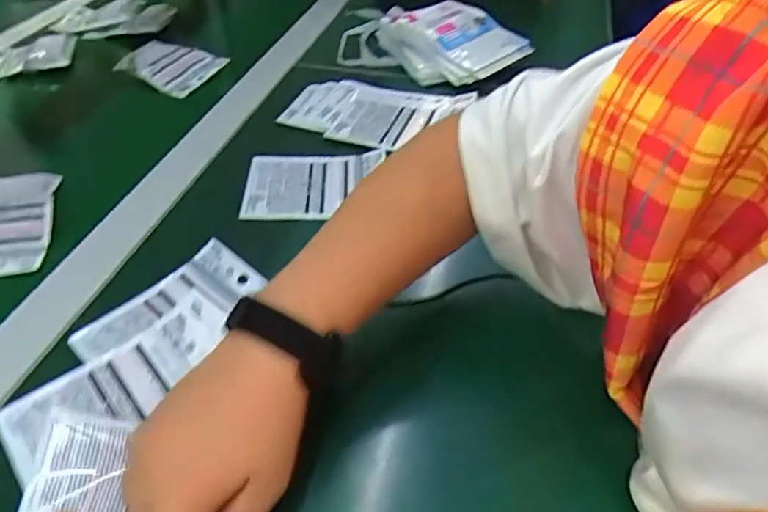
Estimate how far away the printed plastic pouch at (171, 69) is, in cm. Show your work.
Edges: (113, 70), (230, 59)
True span: about 16.6 cm
Span in the image = sqrt((230 - 113)^2 + (70 - 59)^2) = 118 px
Focal length: about 560 px
Depth = focal length * true span / span in the image = 560 * 16.6 / 118 = 78.8 cm
